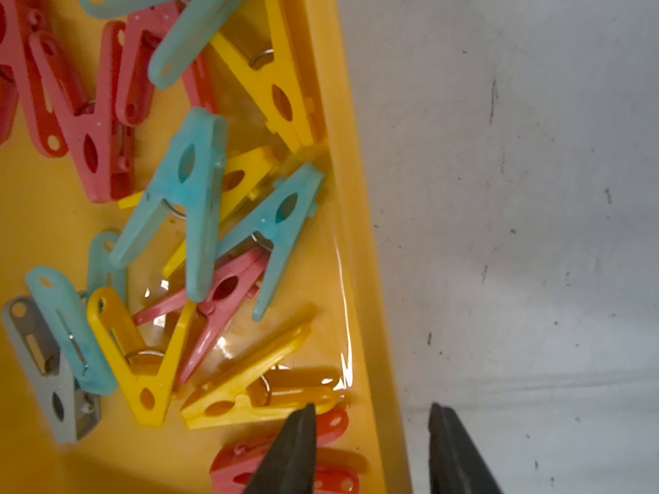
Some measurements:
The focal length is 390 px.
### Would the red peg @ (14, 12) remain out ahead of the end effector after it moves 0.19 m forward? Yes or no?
no

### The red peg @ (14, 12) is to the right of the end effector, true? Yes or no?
no

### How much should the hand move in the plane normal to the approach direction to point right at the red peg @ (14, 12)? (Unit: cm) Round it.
left by 12 cm; up by 9 cm

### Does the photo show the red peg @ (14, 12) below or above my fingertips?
above

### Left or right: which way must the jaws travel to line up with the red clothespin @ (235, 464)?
left

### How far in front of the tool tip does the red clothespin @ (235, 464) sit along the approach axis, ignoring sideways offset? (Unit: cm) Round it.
~3 cm

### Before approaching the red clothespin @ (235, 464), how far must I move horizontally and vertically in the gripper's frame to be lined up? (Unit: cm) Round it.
left by 5 cm; down by 6 cm

